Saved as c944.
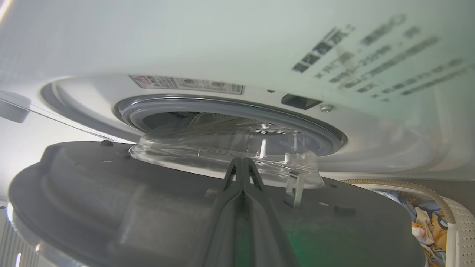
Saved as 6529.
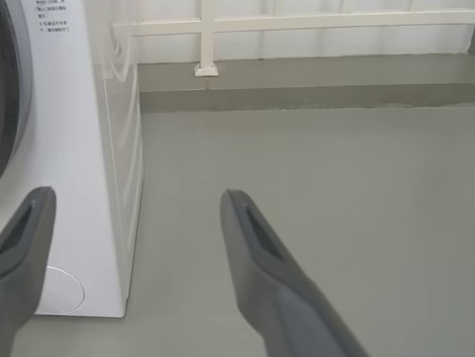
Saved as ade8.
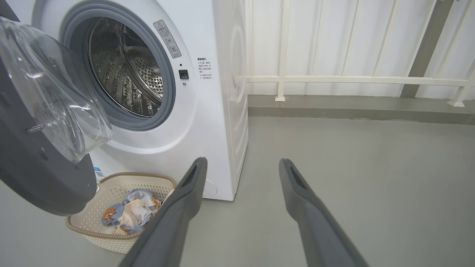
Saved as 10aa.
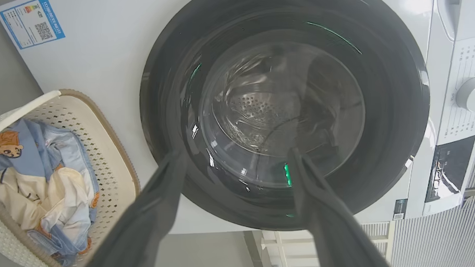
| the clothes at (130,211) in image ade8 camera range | 53 cm |
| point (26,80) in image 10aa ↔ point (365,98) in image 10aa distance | 59 cm |
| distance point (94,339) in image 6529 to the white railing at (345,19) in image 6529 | 104 cm |
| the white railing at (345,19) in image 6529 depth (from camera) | 123 cm |
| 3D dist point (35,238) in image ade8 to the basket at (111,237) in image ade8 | 41 cm |
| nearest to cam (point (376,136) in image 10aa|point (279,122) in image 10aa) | point (376,136) in image 10aa |
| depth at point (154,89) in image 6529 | 120 cm |
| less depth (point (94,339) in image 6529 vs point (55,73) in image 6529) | point (55,73) in image 6529 |
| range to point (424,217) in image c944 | 34 cm |
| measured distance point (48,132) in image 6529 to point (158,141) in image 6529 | 67 cm |
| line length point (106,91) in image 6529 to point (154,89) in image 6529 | 77 cm |
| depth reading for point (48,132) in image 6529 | 42 cm |
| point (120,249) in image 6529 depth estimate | 56 cm |
